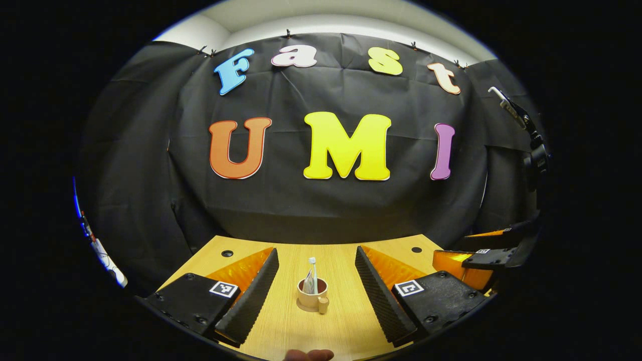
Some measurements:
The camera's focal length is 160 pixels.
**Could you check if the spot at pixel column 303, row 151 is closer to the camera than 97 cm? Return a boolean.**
True

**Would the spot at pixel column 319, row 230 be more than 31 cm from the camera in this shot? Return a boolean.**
True

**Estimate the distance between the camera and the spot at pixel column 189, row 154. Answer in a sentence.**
From the lens, the spot at pixel column 189, row 154 is about 53.2 cm away.

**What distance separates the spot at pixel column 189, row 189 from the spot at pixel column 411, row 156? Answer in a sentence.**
A string stretched from the spot at pixel column 189, row 189 to the spot at pixel column 411, row 156 would measure 100.1 cm.

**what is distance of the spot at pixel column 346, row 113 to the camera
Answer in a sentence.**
The range from the camera to the spot at pixel column 346, row 113 is 55.7 cm.

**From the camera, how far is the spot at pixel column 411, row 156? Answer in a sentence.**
The camera is separated from the spot at pixel column 411, row 156 by 59.0 cm.

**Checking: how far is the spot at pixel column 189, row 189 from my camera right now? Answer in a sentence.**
Measured from the camera, the spot at pixel column 189, row 189 is 56.1 cm away.

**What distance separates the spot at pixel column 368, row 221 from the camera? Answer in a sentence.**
The spot at pixel column 368, row 221 sits 63.7 cm from the camera.

